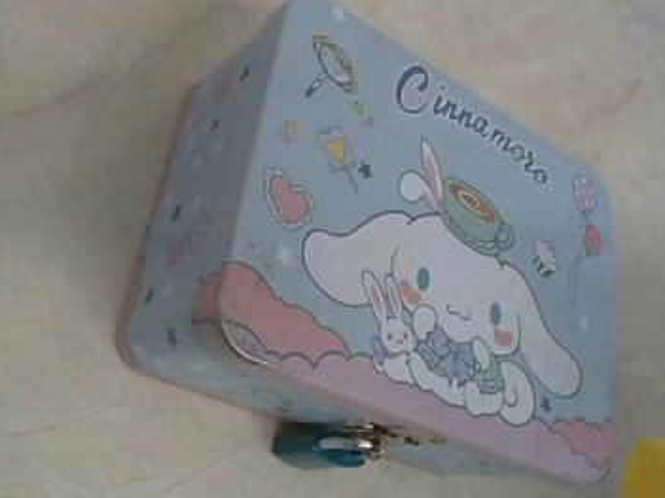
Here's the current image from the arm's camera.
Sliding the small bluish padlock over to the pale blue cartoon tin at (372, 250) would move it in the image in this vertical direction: up.
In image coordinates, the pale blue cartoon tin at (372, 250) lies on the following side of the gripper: right.
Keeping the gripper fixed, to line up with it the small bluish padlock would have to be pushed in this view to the left.
